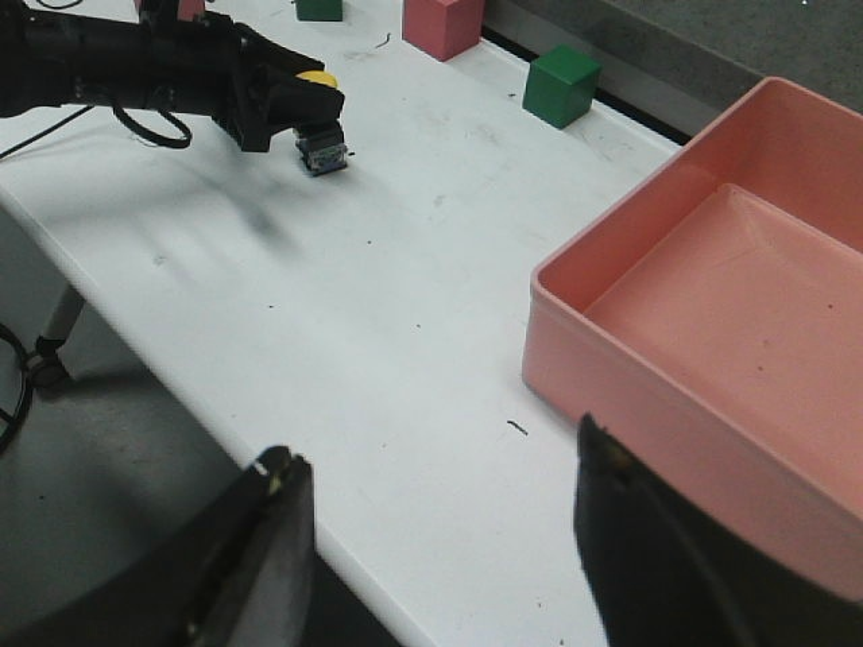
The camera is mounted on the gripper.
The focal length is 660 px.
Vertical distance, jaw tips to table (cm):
27.5
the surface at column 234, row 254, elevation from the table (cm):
0.0
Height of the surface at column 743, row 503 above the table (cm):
5.2
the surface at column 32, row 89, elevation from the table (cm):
12.4
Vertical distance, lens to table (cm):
38.6
